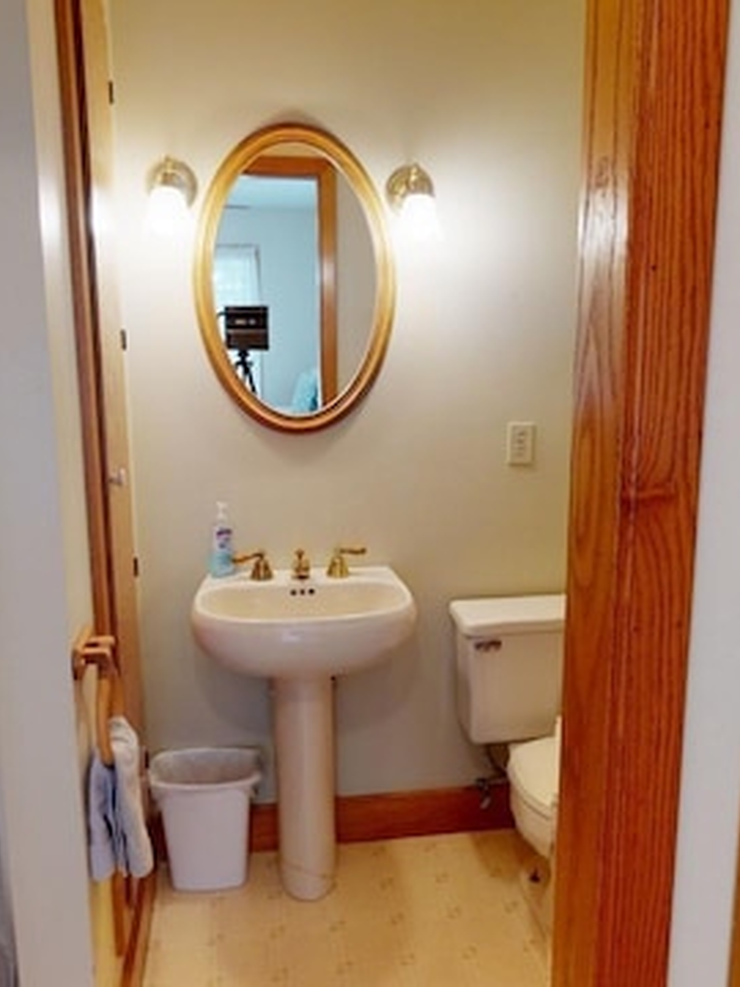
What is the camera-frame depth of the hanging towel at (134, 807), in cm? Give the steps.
Edge pixels: (121, 716), (137, 879)
Real size across the line of sight ≈ 31.2 cm
Size in the image = √((137 − 121)² + (879 − 716)²) = 164 px
Focal length ≈ 780 px
Distance = focal length × real size ÷ size in the image = 780 × 31.2 ÷ 164 = 148.4 cm
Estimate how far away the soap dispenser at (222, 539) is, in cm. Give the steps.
Edge pixels: (222, 501), (222, 577)
Real size across the line of sight ≈ 20.9 cm
Size in the image = 577 − 501 = 76 px
Distance = focal length × real size ÷ size in the image = 780 × 20.9 ÷ 76 = 214.5 cm
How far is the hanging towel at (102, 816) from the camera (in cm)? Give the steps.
Edge pixels: (93, 751), (100, 881)
Real size across the line of sight ≈ 24.4 cm
Size in the image = √((100 − 93)² + (881 − 751)²) = 130 px
Distance = focal length × real size ÷ size in the image = 780 × 24.4 ÷ 130 = 146.4 cm
